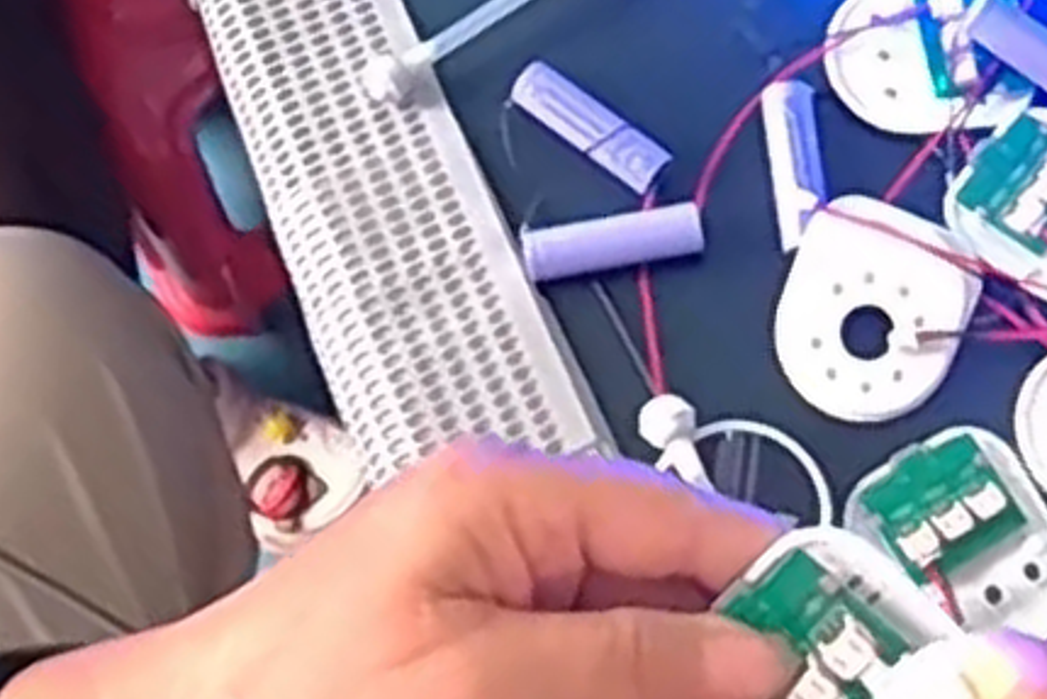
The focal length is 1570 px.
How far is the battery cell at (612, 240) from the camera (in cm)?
44.1
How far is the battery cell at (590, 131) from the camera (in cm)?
45.4
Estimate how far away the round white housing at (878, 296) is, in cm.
42.5
